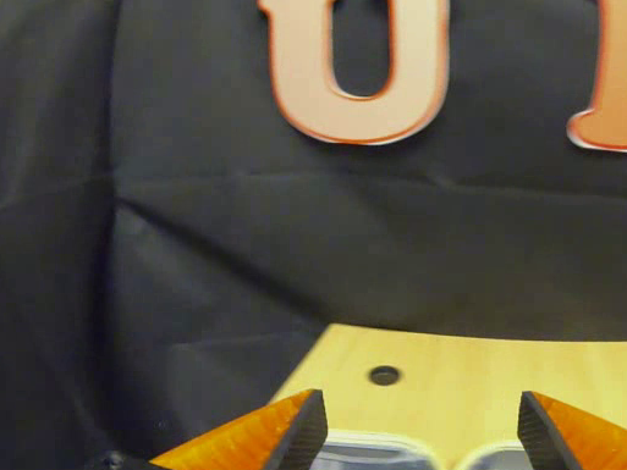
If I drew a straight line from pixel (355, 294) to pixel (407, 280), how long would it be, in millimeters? 103 millimeters
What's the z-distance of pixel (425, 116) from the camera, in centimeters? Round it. 47 centimeters
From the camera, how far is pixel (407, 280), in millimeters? 621 millimeters
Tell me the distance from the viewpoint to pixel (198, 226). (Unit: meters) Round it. 0.70 meters
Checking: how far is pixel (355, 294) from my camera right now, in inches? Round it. 26 inches
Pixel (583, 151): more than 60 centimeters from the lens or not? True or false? False
